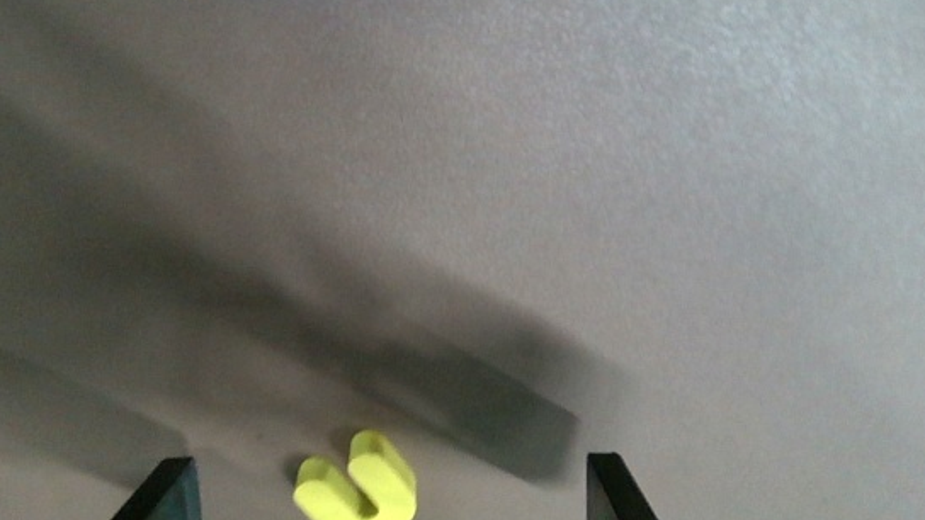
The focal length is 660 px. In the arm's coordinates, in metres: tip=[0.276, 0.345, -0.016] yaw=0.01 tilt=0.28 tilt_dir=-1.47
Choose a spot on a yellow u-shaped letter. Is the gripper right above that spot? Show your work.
Yellow u-shaped letter: pixel (357, 488)
Where the gripper would land: (394, 463)
Error right in the picture: about -0.008 m
Error up in the picture: about 0.002 m
Picture right, in the arm's axes = (cos(yaw), sin(yaw)) = (cos(0.01), sin(0.01)) = (1.000, 0.010)
Picture up, in the arm's axes = (-sin(yaw), cos(yaw)) = (-0.010, 1.000)
Move = error right * picture right + error up * picture up = -0.008 * (1.000, 0.010) + 0.002 * (-0.010, 1.000) = (-0.008, 0.002) m
New position = tip + move = (0.276, 0.345) + (-0.008, 0.002) = (0.268, 0.347) m
Distance to move = sqrt((-0.008)^2 + 0.002^2) = 0.008 m
Lined up (within 0.02 m)? 0.008 < 0.02, so yes
